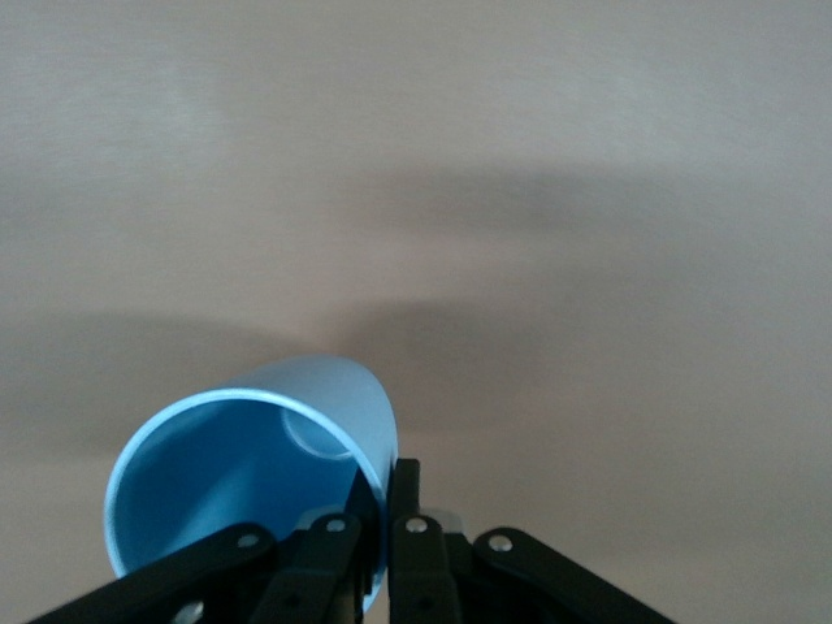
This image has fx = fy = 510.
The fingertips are 12 centimetres off the table.
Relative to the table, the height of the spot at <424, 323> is 0 centimetres.
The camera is 26 centimetres above the table.
